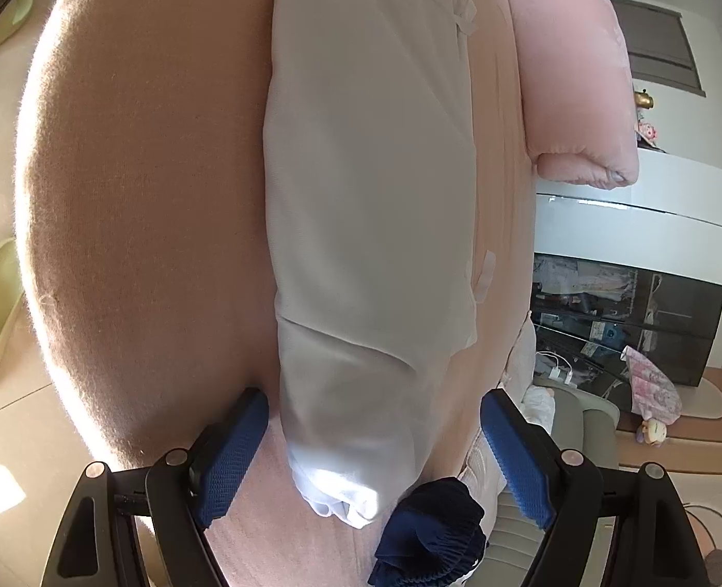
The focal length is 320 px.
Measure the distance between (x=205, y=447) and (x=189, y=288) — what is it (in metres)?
0.04

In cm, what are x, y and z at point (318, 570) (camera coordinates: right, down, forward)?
(-3.0, 17.2, 14.3)

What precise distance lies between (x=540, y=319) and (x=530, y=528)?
64.70 inches

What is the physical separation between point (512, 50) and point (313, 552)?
0.96 m

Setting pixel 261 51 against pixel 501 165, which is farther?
pixel 501 165

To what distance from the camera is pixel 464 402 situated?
0.42m

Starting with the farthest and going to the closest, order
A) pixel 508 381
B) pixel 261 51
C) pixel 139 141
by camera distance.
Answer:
pixel 508 381
pixel 261 51
pixel 139 141

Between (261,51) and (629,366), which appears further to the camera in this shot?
(629,366)

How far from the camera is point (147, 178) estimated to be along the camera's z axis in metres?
0.06

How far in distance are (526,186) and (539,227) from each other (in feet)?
4.26

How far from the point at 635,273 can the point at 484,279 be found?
6.511 ft

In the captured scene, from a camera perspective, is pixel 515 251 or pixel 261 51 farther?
pixel 515 251

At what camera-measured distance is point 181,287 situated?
7.7 cm

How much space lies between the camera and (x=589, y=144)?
2.084ft

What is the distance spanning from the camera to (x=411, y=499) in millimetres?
244

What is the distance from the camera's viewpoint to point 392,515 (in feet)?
0.73

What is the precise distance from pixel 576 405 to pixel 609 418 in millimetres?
223

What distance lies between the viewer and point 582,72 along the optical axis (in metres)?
0.56

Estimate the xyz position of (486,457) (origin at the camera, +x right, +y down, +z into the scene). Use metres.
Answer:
(0.275, 0.362, 0.603)

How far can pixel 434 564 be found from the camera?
18.5 centimetres

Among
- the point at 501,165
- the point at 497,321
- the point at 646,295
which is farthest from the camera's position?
the point at 646,295

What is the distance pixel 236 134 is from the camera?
0.273 feet

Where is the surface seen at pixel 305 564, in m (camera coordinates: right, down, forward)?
(-0.034, 0.153, 0.132)
